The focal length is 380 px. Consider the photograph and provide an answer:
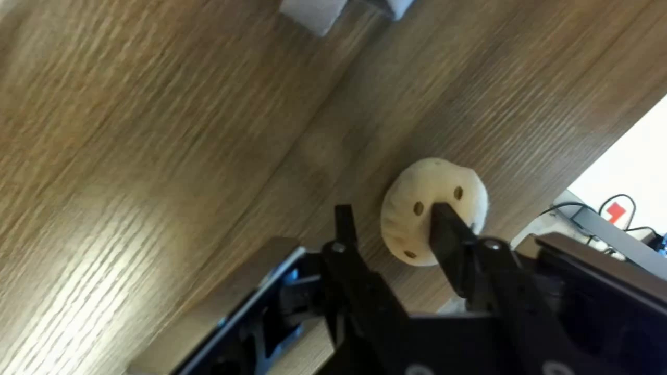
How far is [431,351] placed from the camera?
75 mm

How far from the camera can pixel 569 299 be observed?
0.115 m

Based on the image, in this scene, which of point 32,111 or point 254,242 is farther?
point 254,242

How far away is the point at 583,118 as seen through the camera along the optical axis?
0.198 m

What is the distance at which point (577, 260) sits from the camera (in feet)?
0.379

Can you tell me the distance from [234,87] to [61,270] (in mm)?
106

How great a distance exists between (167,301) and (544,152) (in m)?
0.205

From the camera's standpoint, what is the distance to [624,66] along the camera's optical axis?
18.7 cm

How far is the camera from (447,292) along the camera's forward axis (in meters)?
0.239

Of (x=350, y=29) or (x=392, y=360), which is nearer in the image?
(x=392, y=360)

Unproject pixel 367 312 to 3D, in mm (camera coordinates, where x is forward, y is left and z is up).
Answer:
(88, -8, -28)

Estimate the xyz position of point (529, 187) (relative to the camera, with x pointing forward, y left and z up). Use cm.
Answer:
(21.2, -10.8, 0.1)

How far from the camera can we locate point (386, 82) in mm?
159

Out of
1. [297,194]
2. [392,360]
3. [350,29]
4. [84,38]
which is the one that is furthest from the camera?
[297,194]

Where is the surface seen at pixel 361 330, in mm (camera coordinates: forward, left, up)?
(83, -6, -31)

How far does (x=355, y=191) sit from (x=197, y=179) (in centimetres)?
7.1

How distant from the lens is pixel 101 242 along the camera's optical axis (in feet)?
0.520

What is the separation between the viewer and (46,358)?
0.179 metres

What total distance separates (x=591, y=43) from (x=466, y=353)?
0.165 metres

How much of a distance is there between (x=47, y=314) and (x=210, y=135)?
0.362 feet

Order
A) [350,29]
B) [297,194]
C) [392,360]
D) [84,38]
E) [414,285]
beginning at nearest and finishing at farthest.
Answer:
1. [392,360]
2. [84,38]
3. [350,29]
4. [297,194]
5. [414,285]

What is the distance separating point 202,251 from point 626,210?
65.87 inches
